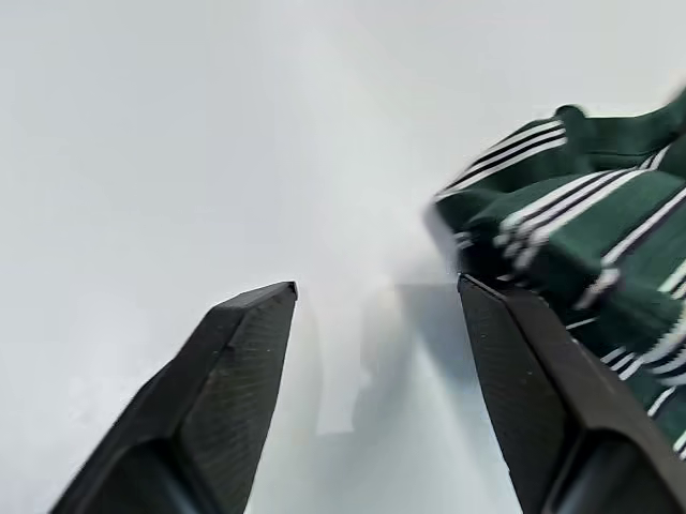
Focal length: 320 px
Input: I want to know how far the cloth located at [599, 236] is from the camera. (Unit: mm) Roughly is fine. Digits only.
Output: 86
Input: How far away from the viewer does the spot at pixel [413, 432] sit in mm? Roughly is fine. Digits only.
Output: 110
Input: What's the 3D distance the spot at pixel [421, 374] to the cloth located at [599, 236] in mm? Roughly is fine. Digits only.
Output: 69
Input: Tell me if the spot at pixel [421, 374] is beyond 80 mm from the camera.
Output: Yes.
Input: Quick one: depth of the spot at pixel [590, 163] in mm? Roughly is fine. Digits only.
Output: 131
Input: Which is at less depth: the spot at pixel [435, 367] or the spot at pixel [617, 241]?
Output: spot at pixel [617, 241]
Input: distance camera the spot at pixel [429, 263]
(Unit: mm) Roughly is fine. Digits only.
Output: 132
